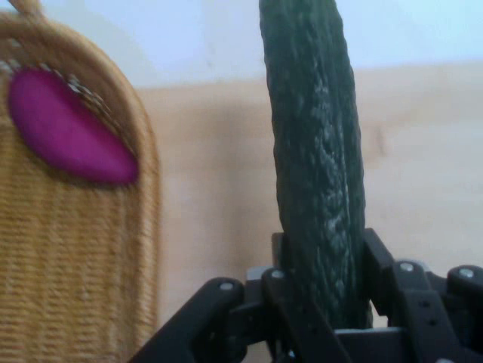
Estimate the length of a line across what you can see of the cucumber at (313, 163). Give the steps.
True size ≈ 3.1 cm
Opposite edges: (275, 167), (362, 159)
Size in pixels = √((362 − 275)² + (167 − 159)²) = 87 px
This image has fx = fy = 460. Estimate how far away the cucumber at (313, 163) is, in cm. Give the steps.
Distance from the camera = focal length × true size / size in pixels = 460 × 3.1 / 87 = 16.4 cm
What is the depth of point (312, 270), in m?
0.153
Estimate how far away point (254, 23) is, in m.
0.358
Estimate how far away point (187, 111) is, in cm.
34.3
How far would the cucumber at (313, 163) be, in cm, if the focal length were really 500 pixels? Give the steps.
Distance from the camera = focal length × true size / size in pixels = 500 × 3.1 / 87 = 17.8 cm
